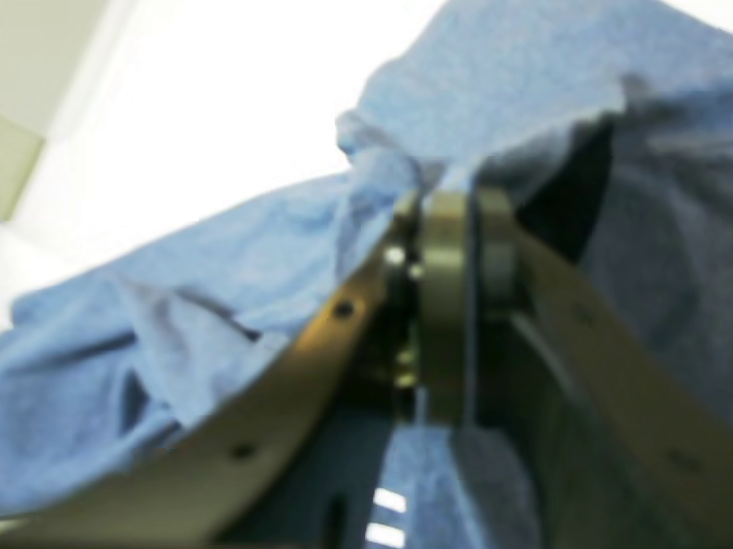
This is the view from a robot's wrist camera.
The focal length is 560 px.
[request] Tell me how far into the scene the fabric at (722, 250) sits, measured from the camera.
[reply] 165 mm
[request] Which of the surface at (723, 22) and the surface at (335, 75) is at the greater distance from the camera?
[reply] the surface at (335, 75)
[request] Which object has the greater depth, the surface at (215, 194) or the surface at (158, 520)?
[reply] the surface at (215, 194)
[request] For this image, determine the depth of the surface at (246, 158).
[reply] 397 mm
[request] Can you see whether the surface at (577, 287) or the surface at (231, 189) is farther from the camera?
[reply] the surface at (231, 189)
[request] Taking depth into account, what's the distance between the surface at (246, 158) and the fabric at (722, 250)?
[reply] 312 mm
